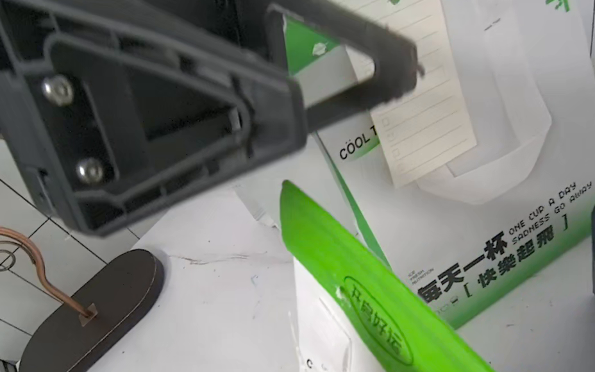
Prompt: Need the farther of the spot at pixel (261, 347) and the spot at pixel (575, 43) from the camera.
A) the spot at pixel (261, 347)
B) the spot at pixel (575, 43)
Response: A

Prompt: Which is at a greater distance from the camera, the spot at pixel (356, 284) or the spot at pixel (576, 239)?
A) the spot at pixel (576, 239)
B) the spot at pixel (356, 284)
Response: A

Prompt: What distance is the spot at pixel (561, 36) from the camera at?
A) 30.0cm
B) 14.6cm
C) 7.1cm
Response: A

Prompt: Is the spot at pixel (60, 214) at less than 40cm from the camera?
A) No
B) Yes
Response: B

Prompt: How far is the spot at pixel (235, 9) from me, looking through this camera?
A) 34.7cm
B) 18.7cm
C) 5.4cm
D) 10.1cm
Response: B

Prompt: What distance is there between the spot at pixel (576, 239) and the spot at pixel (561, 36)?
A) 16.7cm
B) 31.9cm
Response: A

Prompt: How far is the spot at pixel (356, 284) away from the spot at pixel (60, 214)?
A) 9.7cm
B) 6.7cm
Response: A

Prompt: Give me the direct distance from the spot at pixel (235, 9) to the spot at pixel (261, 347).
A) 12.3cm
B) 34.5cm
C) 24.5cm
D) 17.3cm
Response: B

